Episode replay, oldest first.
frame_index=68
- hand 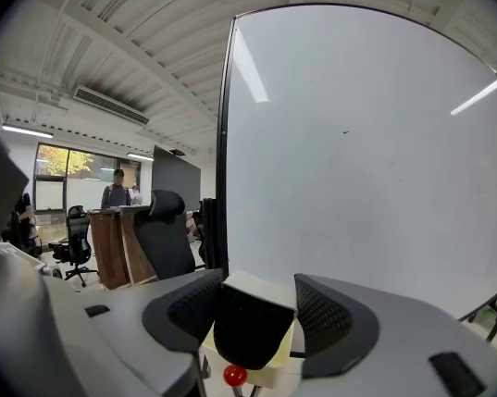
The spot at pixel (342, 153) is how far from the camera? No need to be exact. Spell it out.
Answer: One hundred eighty-two millimetres
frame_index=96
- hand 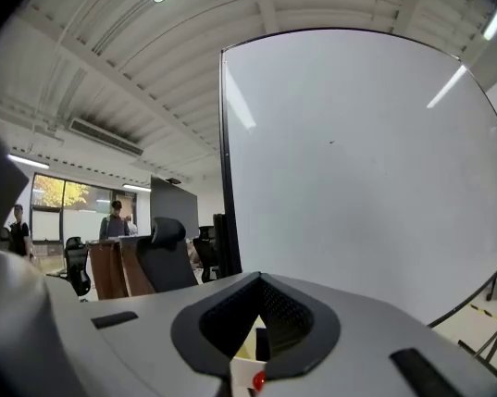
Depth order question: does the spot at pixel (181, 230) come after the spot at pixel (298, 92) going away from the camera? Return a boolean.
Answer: True
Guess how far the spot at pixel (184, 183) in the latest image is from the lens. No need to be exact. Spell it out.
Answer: Four thousand nine hundred seventeen millimetres
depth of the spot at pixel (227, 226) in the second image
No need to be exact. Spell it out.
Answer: Two hundred sixty-two millimetres
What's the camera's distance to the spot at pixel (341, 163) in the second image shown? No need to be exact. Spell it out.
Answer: Two hundred fourteen millimetres
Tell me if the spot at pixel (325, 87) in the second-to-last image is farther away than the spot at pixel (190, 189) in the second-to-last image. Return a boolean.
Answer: False
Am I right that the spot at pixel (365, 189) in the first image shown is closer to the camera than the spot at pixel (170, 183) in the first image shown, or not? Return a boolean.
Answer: True
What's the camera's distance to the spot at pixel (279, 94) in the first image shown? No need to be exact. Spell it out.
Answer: Two hundred eighteen millimetres
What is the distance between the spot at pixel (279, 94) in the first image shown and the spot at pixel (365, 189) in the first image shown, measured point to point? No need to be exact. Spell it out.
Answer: Two hundred nineteen millimetres
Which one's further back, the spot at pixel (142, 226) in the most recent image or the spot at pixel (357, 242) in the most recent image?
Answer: The spot at pixel (142, 226) in the most recent image
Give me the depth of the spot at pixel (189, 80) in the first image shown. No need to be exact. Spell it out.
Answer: Two thousand two hundred sixty-four millimetres
